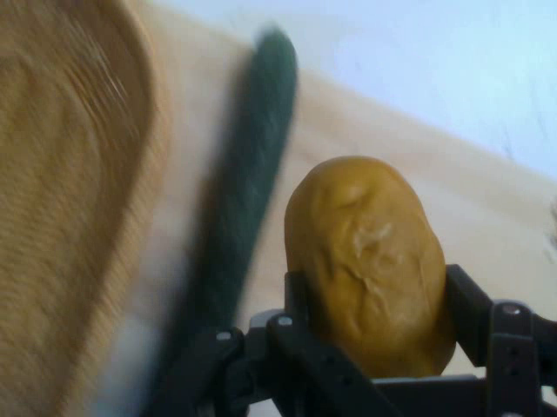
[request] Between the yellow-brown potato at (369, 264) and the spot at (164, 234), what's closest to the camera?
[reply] The yellow-brown potato at (369, 264)
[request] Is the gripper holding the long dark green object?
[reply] No, it isn't.
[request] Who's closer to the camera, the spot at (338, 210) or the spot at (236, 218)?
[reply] The spot at (338, 210)
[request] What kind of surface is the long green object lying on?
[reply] It is lying on a pale, wood-like surface.
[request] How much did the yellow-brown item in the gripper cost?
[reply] Can't tell from the photo.
